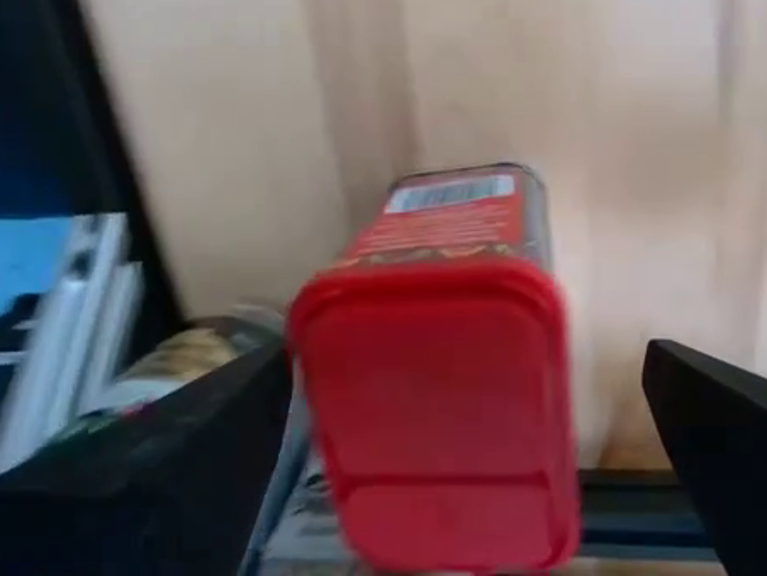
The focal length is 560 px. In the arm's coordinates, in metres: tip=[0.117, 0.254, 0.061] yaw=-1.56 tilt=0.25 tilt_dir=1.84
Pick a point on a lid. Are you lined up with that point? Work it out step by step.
Lid: pixel (430, 340)
Spot straight below the gripper: (481, 366)
Gap right in the picture ≈ -0.007 m
Gap up in the picture ≈ 0.013 m
Picture right, in the arm's axes = (cos(yaw), sin(yaw)) = (cos(-1.56), sin(-1.56)) = (0.011, -1.000)
Picture up, in the arm's axes = (-sin(yaw), cos(yaw)) = (1.000, 0.011)
Move = gap right × picture right + gap up × picture up = -0.007 × (0.011, -1.000) + 0.013 × (1.000, 0.011) = (0.013, 0.007) m
Goal = tip + move = (0.117, 0.254) + (0.013, 0.007) = (0.130, 0.261) m
Distance to move = √(0.013² + 0.007²) = 0.015 m
Lined up (within 0.02 m)? 0.015 < 0.02, so yes
